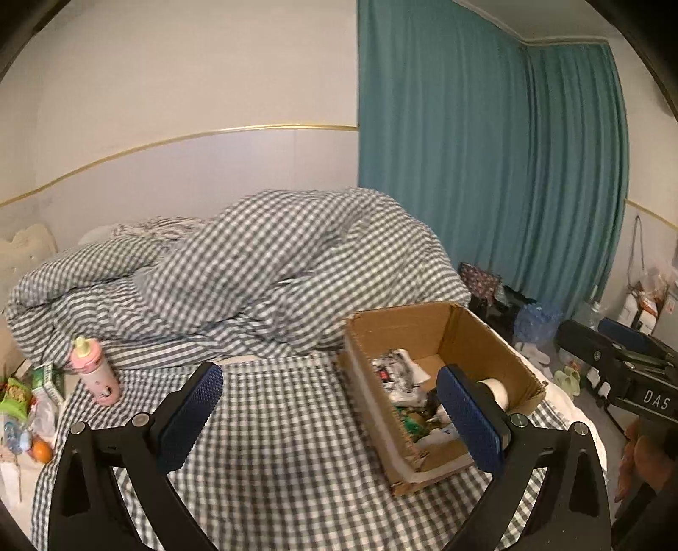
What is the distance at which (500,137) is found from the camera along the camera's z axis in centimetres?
136.2

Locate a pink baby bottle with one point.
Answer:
(95, 368)

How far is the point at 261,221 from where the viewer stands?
49.0cm

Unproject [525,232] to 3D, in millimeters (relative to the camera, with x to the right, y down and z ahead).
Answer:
(1704, -502, 1755)

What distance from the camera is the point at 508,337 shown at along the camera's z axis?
4.606ft

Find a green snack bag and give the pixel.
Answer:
[17, 396]

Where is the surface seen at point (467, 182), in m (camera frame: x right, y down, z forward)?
(0.961, -0.743, 1.515)

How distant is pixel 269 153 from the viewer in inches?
44.70

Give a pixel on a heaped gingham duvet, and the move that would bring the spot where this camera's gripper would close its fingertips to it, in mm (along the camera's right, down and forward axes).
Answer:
(263, 271), offset (-127, -71, 367)

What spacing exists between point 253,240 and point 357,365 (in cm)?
29.8

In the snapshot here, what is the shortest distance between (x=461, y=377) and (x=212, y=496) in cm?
39.2

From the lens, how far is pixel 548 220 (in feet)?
4.935

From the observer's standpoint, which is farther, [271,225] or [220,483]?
[271,225]

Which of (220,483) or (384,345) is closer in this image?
(220,483)

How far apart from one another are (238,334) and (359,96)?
1311 millimetres

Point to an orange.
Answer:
(41, 450)

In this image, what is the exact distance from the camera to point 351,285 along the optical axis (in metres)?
0.532

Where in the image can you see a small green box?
(49,381)

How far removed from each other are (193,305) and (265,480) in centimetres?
35.5

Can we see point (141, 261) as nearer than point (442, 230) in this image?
Yes

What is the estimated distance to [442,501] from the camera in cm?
25.9

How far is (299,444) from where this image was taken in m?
0.369
